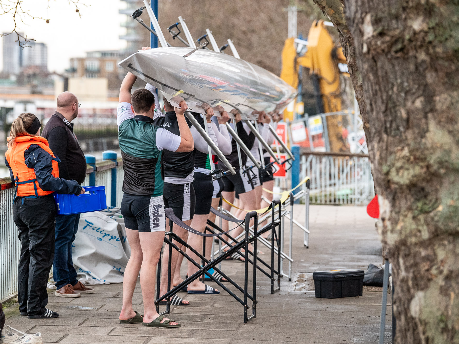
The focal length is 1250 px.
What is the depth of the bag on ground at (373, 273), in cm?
1385.9
